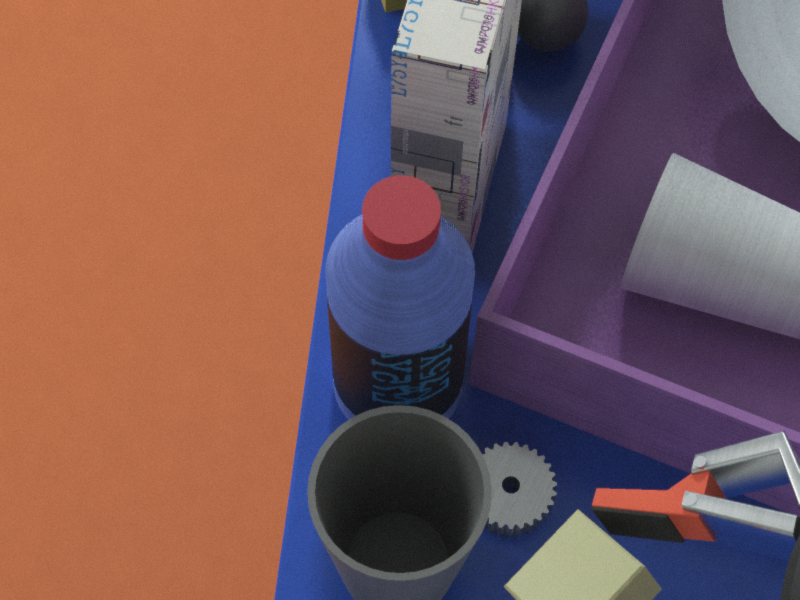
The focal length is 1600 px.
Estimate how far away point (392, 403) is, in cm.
70.4
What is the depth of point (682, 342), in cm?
76.7
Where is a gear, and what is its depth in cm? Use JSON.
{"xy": [527, 485], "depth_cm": 72.3}
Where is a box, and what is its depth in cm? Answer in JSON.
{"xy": [453, 99], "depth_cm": 64.6}
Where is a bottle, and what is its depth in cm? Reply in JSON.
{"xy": [399, 302], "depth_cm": 63.2}
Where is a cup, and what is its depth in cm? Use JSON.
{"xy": [399, 502], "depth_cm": 71.8}
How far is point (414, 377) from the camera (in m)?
0.680
